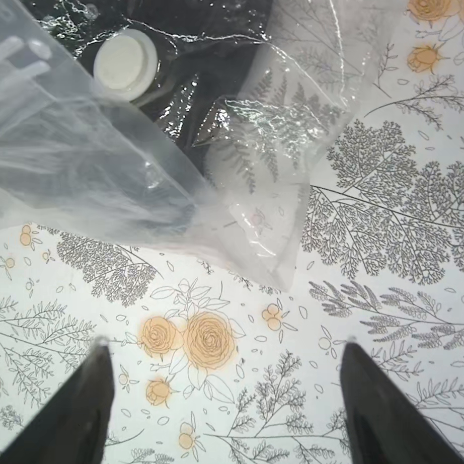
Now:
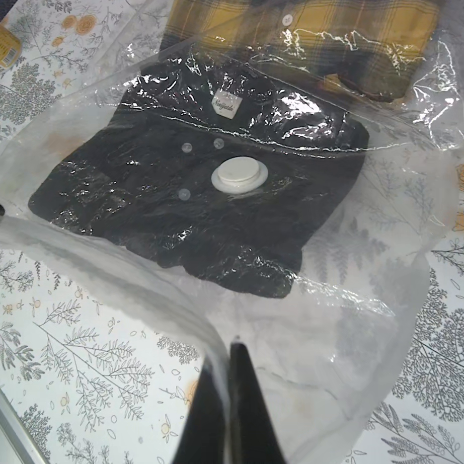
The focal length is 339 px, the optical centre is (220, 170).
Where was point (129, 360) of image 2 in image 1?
[63, 320]
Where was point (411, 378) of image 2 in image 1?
[385, 251]
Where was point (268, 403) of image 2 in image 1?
[233, 321]
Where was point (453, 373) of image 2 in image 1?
[428, 234]
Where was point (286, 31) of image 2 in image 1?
out of view
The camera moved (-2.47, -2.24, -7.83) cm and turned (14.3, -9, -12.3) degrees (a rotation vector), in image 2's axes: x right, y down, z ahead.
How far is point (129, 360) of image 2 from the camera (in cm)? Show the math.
Match in image 1: (63, 320)
Lens distortion: small, but non-square pixels can throw off triangulation
Estimated depth ≈ 34.6 cm
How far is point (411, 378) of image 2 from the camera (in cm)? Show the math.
Match in image 1: (385, 251)
Lens distortion: small, but non-square pixels can throw off triangulation
Estimated depth ≈ 27.4 cm
